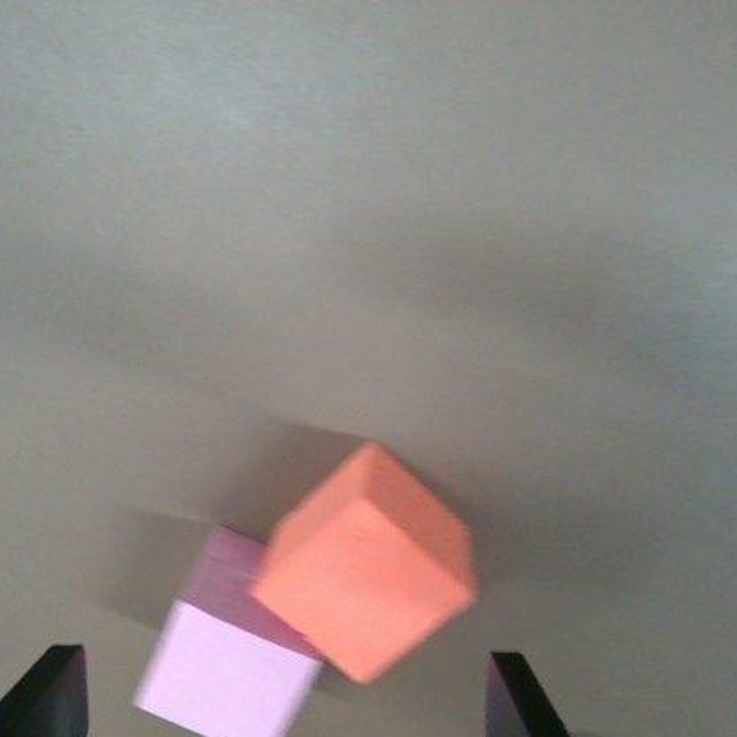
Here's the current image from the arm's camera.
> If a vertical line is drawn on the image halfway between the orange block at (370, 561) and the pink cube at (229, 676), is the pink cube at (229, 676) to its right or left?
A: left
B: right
A: left
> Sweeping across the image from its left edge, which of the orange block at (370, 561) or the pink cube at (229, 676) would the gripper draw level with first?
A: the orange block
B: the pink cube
B: the pink cube
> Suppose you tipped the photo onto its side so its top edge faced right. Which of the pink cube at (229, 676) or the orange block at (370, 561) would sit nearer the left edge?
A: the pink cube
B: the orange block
A: the pink cube
